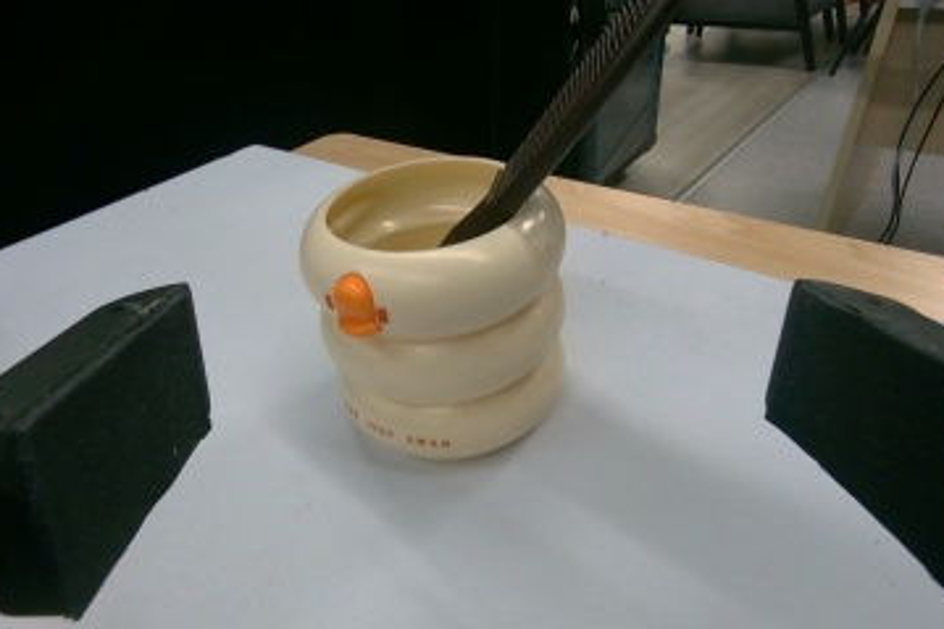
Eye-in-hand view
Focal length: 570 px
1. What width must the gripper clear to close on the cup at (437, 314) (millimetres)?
I'd estimate 94 millimetres.
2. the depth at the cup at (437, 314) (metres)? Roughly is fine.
That's 0.19 metres.
